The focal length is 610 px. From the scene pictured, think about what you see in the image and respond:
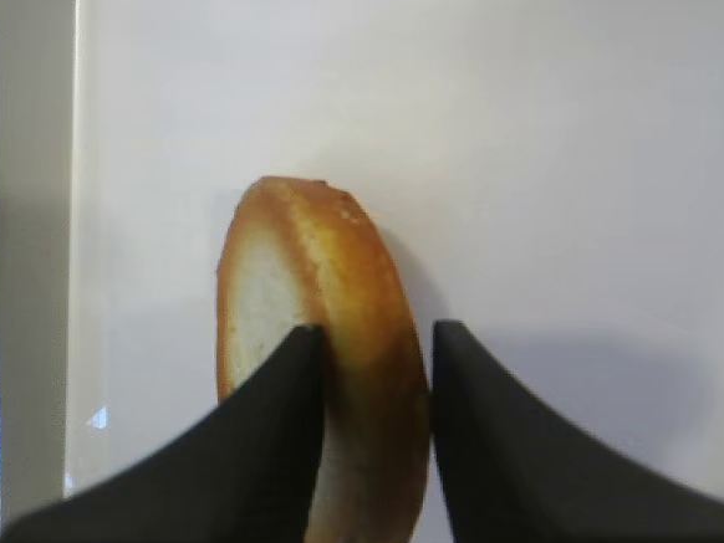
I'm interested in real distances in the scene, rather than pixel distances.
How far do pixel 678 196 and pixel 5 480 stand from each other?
9.14 inches

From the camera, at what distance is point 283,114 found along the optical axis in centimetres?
17.9

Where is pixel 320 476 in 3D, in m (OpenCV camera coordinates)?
(-0.008, 0.041, 0.124)

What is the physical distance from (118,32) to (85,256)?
0.072m

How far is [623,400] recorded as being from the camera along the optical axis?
0.631ft

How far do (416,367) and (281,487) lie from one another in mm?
45

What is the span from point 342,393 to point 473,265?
8.3 cm

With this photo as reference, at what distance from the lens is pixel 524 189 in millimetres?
176

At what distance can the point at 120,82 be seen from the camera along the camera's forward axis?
7.19 inches

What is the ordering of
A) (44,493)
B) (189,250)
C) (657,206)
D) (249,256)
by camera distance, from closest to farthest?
(249,256) → (657,206) → (189,250) → (44,493)

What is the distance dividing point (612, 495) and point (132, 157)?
0.170 m

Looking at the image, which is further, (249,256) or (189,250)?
(189,250)

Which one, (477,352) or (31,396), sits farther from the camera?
(31,396)

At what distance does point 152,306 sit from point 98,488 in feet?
0.477

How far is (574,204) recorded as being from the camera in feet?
0.577

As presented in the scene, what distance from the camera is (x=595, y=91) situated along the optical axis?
16.5 centimetres

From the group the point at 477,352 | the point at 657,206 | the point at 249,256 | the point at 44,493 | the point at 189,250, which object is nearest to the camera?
the point at 477,352

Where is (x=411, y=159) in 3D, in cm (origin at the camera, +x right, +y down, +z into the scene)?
(1.4, -3.3, 17.8)

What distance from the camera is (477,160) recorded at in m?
0.176

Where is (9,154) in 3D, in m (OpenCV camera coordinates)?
(-0.101, -0.034, 0.177)

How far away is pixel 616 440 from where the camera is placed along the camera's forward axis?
19.7 cm

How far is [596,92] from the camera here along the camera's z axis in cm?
16.5
